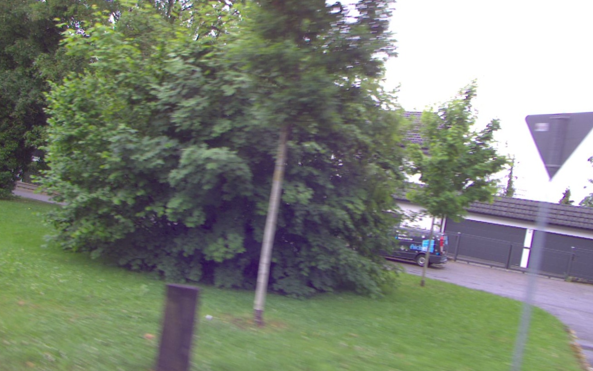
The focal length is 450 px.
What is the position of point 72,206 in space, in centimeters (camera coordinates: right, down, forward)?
(-413, 37, 807)

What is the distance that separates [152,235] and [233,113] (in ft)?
9.95

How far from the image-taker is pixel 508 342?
24.7 ft

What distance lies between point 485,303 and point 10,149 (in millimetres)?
24512

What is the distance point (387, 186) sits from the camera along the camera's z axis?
12.2 m

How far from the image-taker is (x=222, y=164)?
7.65 meters

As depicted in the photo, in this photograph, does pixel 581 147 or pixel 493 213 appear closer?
pixel 581 147

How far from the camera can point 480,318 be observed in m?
9.86

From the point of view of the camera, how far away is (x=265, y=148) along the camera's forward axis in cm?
841

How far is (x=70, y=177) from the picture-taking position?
9.52m

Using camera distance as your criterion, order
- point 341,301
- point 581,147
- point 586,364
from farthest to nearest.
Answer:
1. point 341,301
2. point 586,364
3. point 581,147

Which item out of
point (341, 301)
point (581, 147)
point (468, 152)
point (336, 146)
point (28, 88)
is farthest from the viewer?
point (28, 88)

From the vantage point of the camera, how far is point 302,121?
5.94 m

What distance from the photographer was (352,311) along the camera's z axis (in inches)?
328

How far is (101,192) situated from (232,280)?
316 centimetres

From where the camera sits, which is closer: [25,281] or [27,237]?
[25,281]

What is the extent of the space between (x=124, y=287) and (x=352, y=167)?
5.80 m

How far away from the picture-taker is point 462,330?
7703mm

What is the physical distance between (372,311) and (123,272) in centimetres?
504

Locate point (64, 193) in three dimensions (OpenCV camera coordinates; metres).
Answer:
(-4.74, 0.16, 8.94)

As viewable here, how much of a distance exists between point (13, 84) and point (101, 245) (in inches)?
637

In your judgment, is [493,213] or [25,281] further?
[493,213]

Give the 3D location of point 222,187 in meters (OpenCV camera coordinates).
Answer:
(-1.65, 0.04, 9.85)
